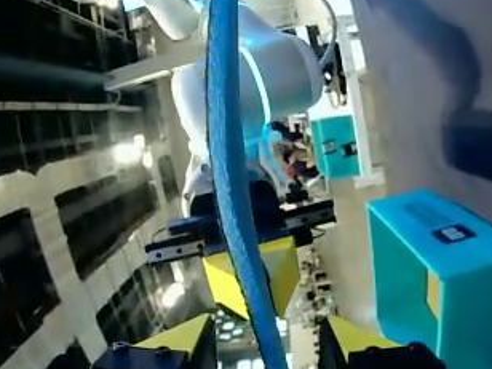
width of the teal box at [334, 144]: 0.6 ft
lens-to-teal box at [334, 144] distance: 4.9 ft
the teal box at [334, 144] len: 0.9 ft
